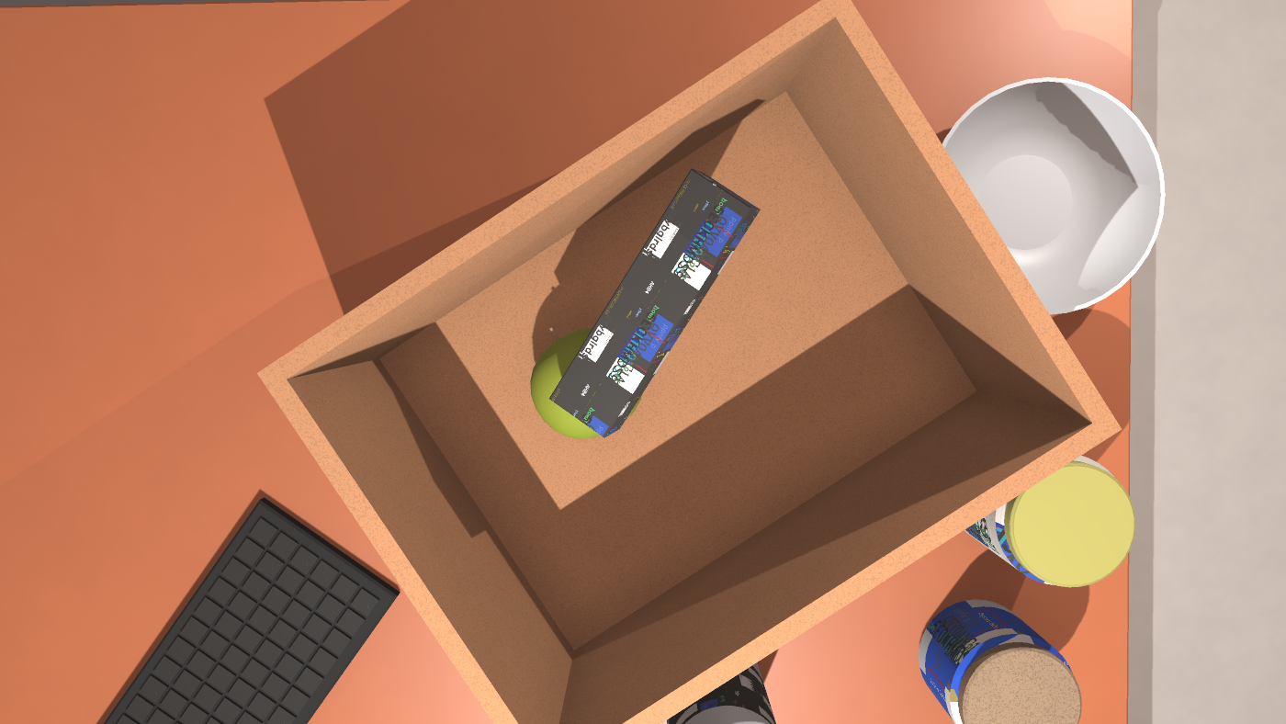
Relative to the camera, the bowl at pixel 1063,185 sits at a depth of 82.9 cm.
Comparing pixel 840,699 and the jar at pixel 996,668, the more distant object is pixel 840,699.
Pixel 1143,414 appears at a camera distance of 177.0 cm.
The camera sees the box at pixel 654,302 at a depth of 69.5 cm.
